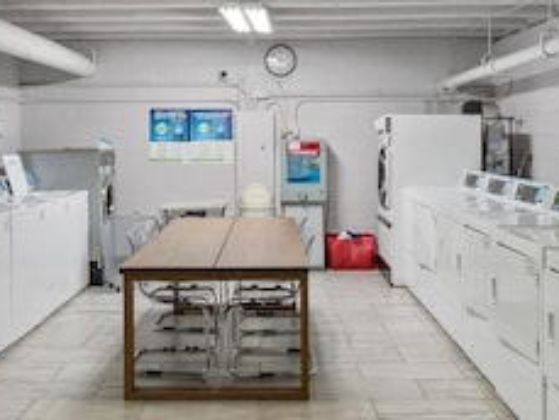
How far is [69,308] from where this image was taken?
7324 millimetres

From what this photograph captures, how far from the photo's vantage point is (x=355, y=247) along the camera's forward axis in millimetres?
9154

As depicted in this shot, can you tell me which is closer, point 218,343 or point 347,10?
point 218,343

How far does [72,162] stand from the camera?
8.23 meters

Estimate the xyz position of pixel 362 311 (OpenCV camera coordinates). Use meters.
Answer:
(0.71, 0.86, 7.14)

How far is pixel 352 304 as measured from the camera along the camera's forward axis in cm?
743

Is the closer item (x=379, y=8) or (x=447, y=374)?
(x=447, y=374)

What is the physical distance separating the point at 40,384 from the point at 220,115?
476 cm

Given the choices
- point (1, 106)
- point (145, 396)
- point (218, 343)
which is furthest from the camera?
point (1, 106)

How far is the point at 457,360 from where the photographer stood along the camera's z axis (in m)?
5.64

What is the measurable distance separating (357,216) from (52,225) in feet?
12.7

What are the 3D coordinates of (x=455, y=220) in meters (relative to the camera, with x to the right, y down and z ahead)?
(1.26, 0.06, 5.92)

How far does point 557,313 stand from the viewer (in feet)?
12.7

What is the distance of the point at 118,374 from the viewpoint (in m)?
5.28

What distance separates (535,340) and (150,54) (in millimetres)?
6121

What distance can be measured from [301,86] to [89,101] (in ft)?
8.09

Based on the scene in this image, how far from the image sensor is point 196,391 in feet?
15.8

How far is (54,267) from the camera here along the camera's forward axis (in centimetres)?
710

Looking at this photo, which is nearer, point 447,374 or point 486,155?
point 447,374

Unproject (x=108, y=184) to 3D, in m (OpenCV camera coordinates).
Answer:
(-1.88, -0.29, 8.71)

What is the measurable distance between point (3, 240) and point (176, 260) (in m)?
1.53

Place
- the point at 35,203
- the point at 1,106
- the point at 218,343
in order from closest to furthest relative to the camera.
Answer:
the point at 218,343 < the point at 35,203 < the point at 1,106

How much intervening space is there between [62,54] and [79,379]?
3.47 m
